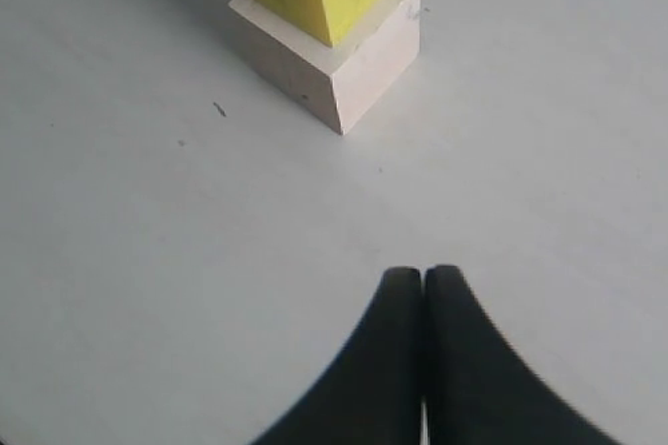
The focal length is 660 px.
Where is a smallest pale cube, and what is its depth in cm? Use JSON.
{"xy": [338, 82], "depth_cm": 37.0}
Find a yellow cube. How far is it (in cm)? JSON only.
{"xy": [323, 2], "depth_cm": 32.8}
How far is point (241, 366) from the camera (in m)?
0.370
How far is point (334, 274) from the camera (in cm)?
39.2
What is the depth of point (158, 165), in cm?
42.1
